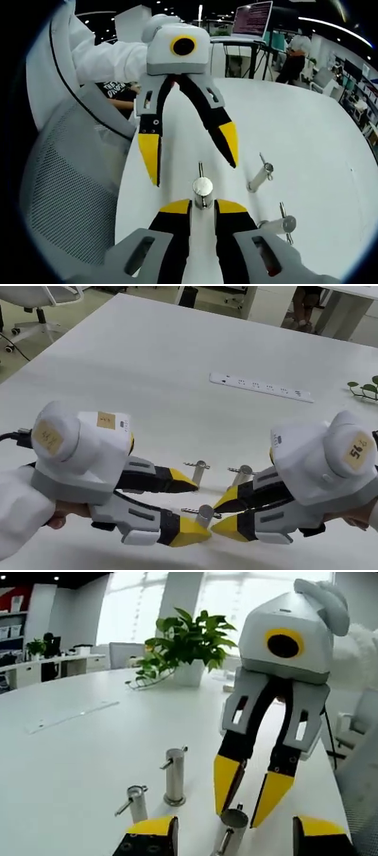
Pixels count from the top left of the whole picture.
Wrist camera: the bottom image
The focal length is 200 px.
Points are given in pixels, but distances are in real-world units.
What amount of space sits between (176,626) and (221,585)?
2048 mm

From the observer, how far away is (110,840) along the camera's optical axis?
6.15 inches

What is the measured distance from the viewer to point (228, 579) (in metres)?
2.255

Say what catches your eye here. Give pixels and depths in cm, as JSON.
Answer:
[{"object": "green potted plant", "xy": [186, 642], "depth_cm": 83.1}]

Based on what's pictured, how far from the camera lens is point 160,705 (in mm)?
589

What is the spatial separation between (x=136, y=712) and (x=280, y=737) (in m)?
0.421

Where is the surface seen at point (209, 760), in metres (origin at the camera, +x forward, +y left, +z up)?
(0.317, -0.032, -0.075)

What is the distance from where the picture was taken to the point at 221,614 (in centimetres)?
240.4

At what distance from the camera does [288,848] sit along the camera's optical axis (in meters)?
0.151

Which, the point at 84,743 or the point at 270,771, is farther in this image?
the point at 84,743

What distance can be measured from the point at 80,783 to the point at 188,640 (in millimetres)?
735

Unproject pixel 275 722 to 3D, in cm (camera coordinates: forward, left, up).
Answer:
(54.6, -25.1, -2.4)

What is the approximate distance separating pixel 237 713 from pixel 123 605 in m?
3.911

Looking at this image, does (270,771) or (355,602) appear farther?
(355,602)

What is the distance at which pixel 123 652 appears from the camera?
163.2 cm

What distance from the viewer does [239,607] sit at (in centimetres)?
227.2

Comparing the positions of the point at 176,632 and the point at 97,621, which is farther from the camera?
the point at 97,621

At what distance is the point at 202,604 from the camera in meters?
2.498
